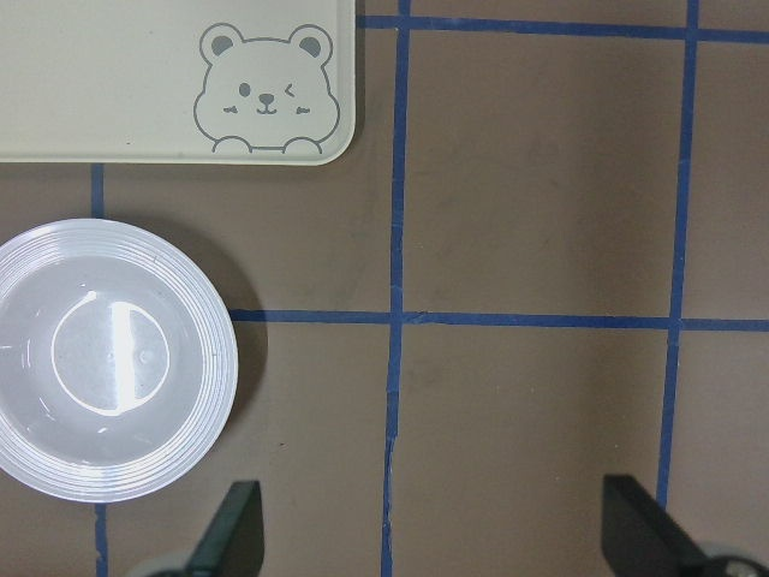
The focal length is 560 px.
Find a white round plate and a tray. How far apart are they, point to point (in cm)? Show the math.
White round plate: pixel (118, 349), depth ≈ 45.9 cm
Tray: pixel (137, 81), depth ≈ 44.2 cm
Offset across the image ≈ 21.6 cm
Depth offset = 45.9 − 44.2 = 1.7 cm
Total distance = √(offset across the image² + depth offset²) = √(21.6² + 1.7²) = 21.7 cm
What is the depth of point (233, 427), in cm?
47.5
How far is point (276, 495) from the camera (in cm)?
48.1
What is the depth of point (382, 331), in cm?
47.0
